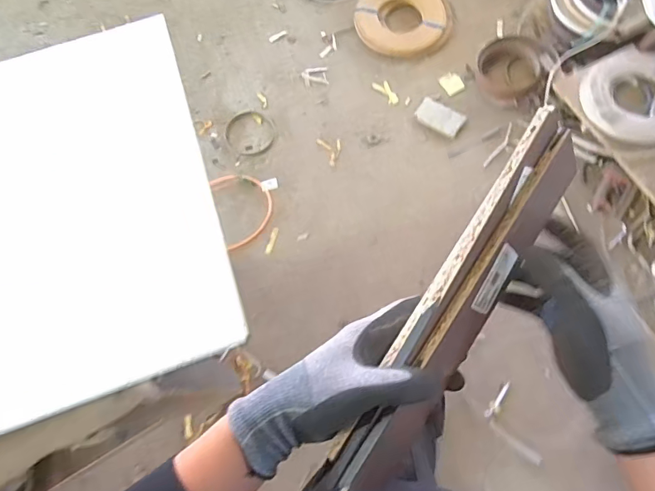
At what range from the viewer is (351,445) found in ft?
1.118

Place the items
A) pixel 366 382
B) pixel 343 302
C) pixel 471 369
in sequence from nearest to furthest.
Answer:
pixel 366 382, pixel 471 369, pixel 343 302

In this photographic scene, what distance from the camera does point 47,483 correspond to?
1.063 metres

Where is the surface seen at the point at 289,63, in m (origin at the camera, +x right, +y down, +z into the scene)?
(-0.154, -0.748, 1.793)

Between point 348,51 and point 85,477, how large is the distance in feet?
5.838

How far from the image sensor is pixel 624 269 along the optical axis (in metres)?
1.478

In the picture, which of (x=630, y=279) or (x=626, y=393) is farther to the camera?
(x=630, y=279)

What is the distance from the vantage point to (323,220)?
1607 mm

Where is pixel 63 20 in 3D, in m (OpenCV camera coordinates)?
(-1.112, -0.949, 1.869)

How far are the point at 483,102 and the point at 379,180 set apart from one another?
0.531 metres

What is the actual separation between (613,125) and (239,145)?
1297 mm

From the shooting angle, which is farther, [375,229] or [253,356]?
[375,229]

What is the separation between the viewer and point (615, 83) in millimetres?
1463

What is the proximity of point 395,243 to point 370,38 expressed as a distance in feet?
2.820

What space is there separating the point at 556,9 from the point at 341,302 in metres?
1.384

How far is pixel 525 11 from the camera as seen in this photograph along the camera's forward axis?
177.7 centimetres

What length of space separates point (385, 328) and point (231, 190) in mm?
1324

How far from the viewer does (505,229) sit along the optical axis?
350 millimetres

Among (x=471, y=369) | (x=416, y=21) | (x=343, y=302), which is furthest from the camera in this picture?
(x=416, y=21)

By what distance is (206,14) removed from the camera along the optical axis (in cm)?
184.7

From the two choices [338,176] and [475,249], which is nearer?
[475,249]

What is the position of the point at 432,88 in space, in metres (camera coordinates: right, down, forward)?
(0.414, -0.620, 1.709)

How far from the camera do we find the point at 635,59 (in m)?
1.473
